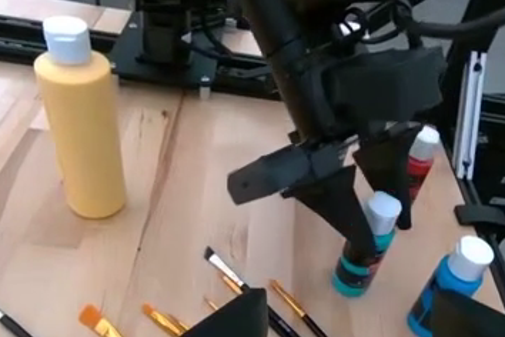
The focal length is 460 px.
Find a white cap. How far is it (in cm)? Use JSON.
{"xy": [67, 36], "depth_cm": 30.1}
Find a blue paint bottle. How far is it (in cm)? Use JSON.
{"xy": [358, 263], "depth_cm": 37.0}
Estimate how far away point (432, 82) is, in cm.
28.2
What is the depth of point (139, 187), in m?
0.441
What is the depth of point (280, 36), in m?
0.289
